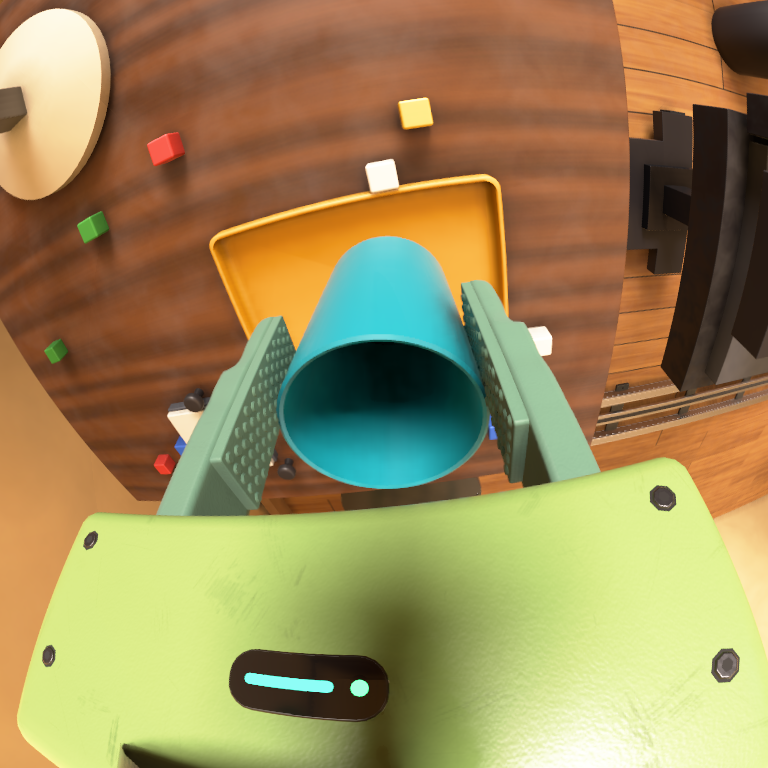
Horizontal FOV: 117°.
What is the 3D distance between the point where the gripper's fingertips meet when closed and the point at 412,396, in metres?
0.046

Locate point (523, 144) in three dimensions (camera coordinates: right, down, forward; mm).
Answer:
(101, -173, 222)

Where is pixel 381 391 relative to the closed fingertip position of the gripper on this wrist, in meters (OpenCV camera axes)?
(0.002, 0.030, 0.035)

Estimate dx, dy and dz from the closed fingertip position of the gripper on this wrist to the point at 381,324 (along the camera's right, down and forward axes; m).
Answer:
(0.003, 0.011, -0.042)

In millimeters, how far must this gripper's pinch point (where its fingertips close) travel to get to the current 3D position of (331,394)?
41

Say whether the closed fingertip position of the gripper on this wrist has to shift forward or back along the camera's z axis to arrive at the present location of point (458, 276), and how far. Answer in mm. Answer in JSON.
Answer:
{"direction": "forward", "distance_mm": 144}

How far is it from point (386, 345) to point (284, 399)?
4.06 inches

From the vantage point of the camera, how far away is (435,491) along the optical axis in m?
1.222

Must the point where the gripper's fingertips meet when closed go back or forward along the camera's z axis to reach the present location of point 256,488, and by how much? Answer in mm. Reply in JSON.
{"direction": "back", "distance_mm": 47}

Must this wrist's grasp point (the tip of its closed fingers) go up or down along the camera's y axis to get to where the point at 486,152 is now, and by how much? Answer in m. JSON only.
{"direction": "up", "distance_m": 0.139}

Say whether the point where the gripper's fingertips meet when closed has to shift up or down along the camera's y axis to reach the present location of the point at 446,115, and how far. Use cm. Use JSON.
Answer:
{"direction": "up", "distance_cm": 15.8}

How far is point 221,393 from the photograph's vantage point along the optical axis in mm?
102

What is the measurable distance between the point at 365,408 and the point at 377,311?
6.8cm

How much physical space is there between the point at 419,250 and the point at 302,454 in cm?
10.5

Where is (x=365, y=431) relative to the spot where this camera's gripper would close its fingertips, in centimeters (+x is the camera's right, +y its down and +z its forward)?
(-0.4, 4.7, 1.4)

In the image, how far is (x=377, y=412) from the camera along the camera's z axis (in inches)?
6.60

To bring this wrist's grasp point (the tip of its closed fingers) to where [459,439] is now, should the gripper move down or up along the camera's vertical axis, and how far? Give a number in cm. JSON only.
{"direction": "down", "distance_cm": 4.7}

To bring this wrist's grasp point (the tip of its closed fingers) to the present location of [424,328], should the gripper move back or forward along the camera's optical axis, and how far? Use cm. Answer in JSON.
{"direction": "back", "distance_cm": 4.0}

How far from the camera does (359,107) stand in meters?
0.210

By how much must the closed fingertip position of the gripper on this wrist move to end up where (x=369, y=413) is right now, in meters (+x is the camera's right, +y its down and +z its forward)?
(-0.003, 0.040, 0.022)
